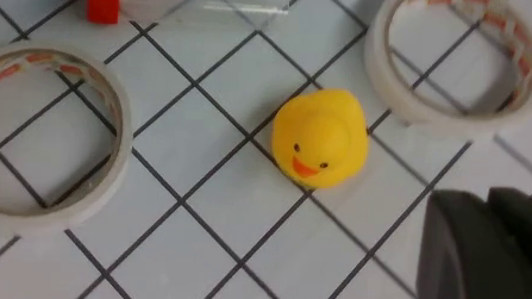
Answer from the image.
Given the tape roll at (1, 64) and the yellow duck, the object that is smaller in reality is the yellow duck.
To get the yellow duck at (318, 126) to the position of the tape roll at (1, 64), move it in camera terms 153 mm left, 29 mm up and 24 mm forward.
